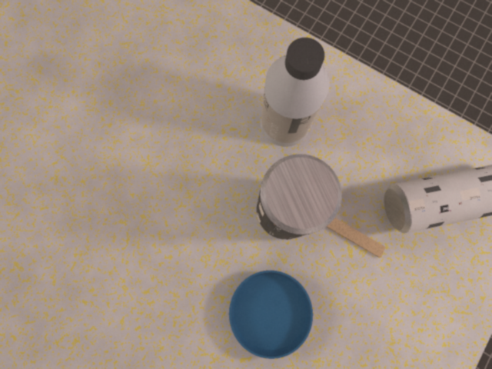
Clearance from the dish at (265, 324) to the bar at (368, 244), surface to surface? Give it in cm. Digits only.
6.9
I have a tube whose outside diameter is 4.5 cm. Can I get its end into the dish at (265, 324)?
yes
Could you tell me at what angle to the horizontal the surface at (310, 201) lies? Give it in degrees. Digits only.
0
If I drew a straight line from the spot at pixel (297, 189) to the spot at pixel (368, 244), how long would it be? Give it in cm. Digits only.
15.6
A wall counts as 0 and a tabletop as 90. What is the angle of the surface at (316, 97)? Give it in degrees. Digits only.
29
